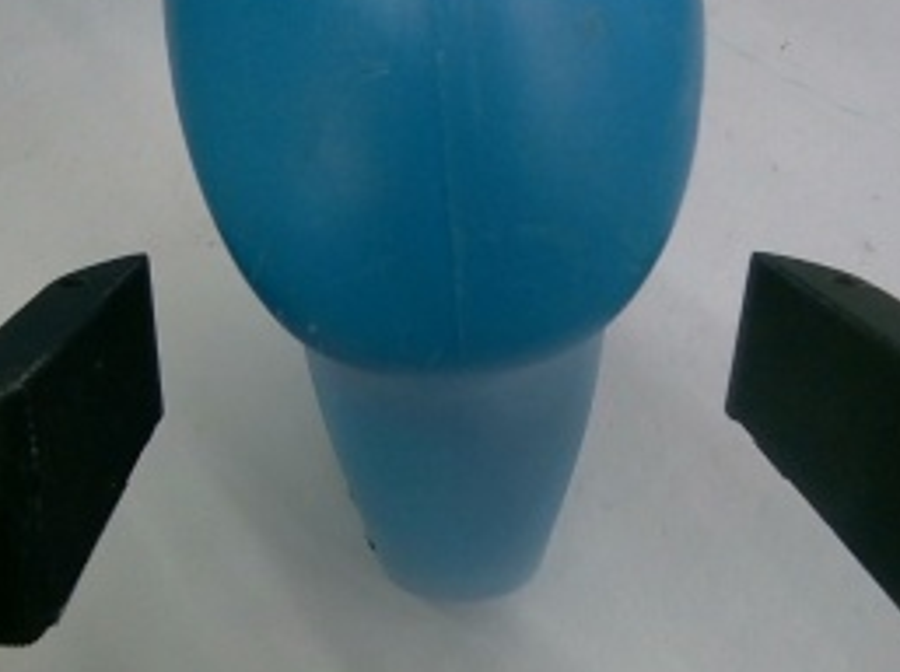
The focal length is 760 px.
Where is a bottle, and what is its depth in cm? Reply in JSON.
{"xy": [432, 99], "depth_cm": 5.9}
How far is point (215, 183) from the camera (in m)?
0.069
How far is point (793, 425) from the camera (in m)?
0.090
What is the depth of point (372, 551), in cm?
19.0
